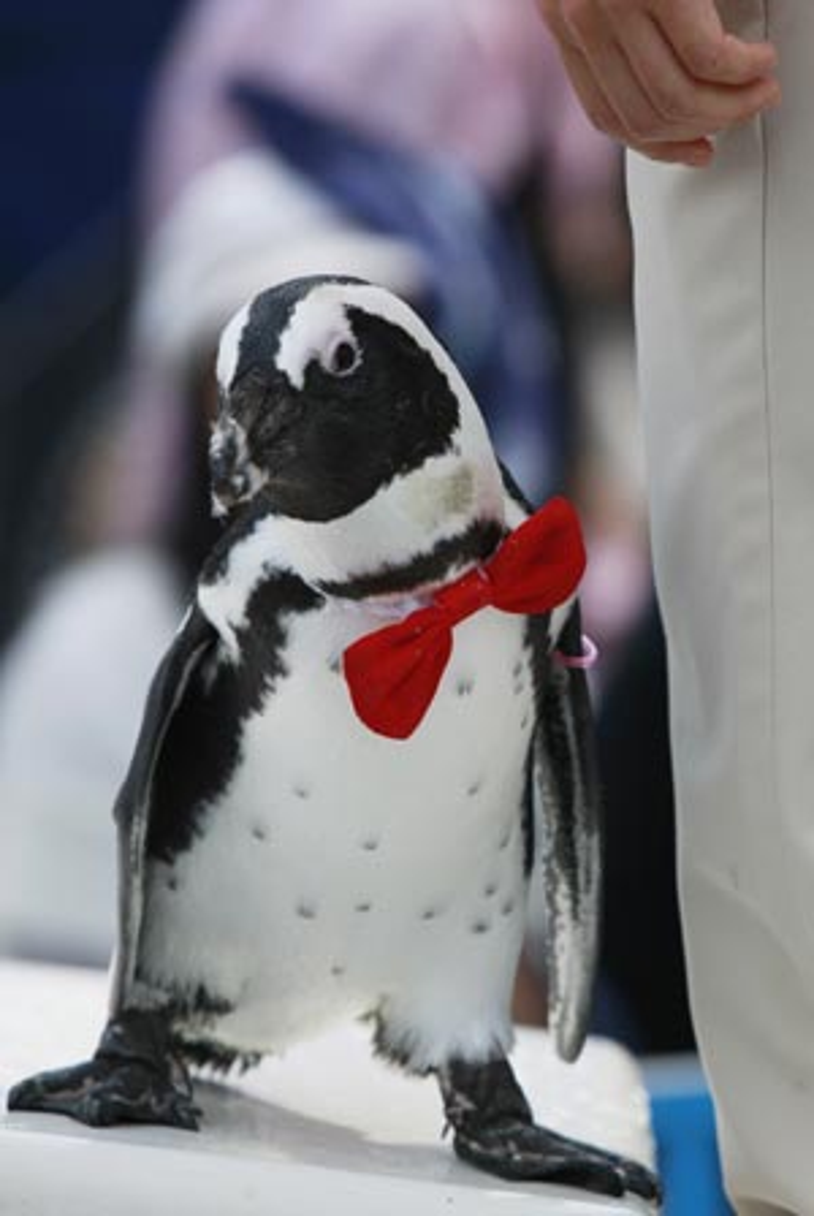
What's the camera depth reading for the penguin @ (335, 799) in m?
~1.62 meters
Checking: how far is the red bow tie @ (430, 631) from my camera right now in m?
~1.60 meters
Please estimate how far the point at (766, 574) lies from the penguin @ (335, 799). In m, please.
~0.20 meters
Find the distance between the point at (766, 574) and the camera. In m, please.
~1.64 meters
Measure how far the red bow tie @ (430, 631) and the point at (413, 359) are from each other. In m, please.
~0.11 meters
I want to know how far the point at (763, 441) is from the point at (660, 489). In m, please.
~0.10 meters
